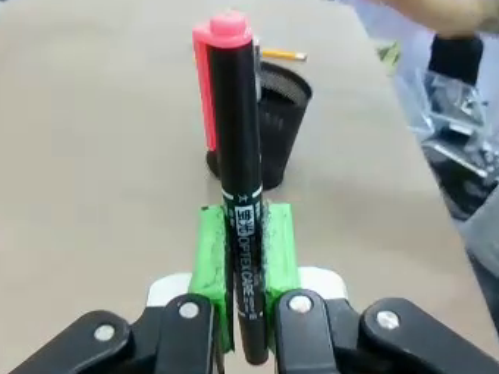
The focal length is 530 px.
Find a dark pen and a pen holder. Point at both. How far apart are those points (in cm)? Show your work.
Dark pen: pixel (235, 156), depth ≈ 11.7 cm
Pen holder: pixel (278, 118), depth ≈ 45.6 cm
Gap across the image ≈ 3.5 cm
Depth gap = 45.6 - 11.7 = 33.9 cm
Straight-line distance = sqrt(gap across the image^2 + depth gap^2) = sqrt(3.5^2 + 33.9^2) = 34.1 cm
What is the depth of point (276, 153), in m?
0.482
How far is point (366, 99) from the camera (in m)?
0.722
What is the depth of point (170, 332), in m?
0.093
